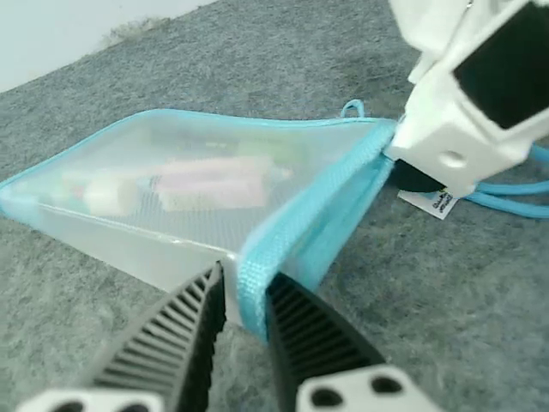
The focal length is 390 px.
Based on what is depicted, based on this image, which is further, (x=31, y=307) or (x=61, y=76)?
(x=61, y=76)

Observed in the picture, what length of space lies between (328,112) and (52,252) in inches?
7.66

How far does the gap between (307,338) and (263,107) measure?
0.695 ft

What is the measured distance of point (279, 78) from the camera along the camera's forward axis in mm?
292

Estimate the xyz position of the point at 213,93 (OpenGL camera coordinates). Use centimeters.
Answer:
(-4.6, 8.9, -29.9)

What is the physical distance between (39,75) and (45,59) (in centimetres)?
1.6

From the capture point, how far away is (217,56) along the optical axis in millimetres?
327

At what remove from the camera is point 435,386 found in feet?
0.494

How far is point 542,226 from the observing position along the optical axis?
0.178 meters

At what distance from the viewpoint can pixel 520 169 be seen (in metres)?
0.199

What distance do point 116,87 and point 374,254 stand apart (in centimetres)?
26.2

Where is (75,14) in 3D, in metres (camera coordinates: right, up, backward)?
(-0.180, 0.176, -0.353)

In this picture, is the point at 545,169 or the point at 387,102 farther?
the point at 387,102

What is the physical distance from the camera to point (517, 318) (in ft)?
0.514

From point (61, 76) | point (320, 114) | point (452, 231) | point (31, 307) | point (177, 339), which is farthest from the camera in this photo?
point (61, 76)

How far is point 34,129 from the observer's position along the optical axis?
31.4cm

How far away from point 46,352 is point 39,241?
75 millimetres

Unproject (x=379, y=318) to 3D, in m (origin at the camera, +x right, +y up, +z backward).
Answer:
(0.046, -0.048, -0.168)

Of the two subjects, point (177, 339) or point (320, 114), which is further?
point (320, 114)

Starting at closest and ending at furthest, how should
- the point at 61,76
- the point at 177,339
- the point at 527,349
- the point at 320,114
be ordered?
the point at 177,339
the point at 527,349
the point at 320,114
the point at 61,76

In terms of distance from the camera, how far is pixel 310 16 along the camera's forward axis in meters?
0.331

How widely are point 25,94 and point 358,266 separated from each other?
1.109ft

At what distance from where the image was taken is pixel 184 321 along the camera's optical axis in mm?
95
